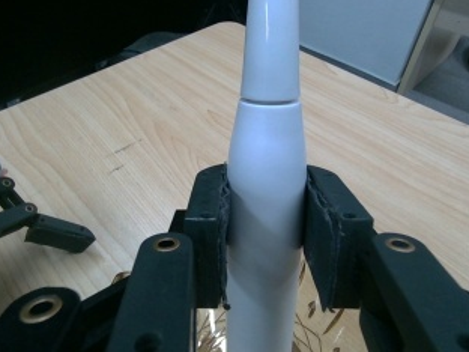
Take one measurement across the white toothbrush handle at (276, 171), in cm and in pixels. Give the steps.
Physical span ≈ 2.2 cm
Edge pixels: (227, 170), (305, 172)
Span in the image = sqrt((305 - 227)^2 + (172 - 170)^2) = 78 px
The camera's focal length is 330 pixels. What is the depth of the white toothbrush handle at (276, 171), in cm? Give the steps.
Distance = focal length * physical span / span in the image = 330 * 2.2 / 78 = 9.3 cm
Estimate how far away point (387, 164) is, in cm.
30.5
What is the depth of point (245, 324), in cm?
10.4
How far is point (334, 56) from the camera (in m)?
1.443
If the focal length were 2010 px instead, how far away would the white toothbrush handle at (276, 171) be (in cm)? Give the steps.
Distance = focal length * physical span / span in the image = 2010 * 2.2 / 78 = 56.7 cm
